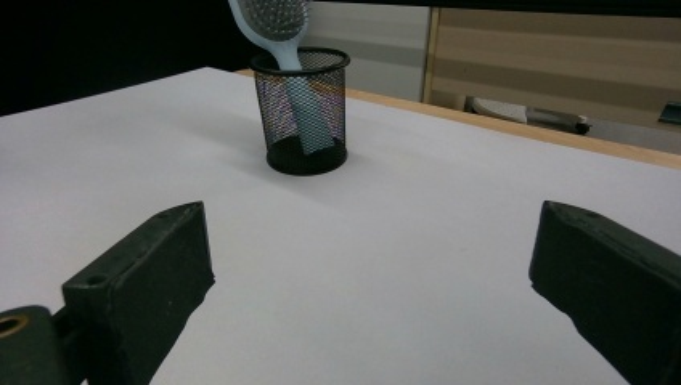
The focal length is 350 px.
Estimate how far from the lens the point at x=408, y=119 is. Measure in metres. Roughly is fine. Digits only.
0.45

Q: distance between the point at x=619, y=196 and the point at x=644, y=199 (metres)? Roughly is fine. Digits only.
0.02

Range to the point at x=550, y=89 (metres)? Roughly is fine. Digits only.
1.27

So how far away from us is the point at x=195, y=334 in this picture (metres)? Roughly is fine. Digits only.
0.19

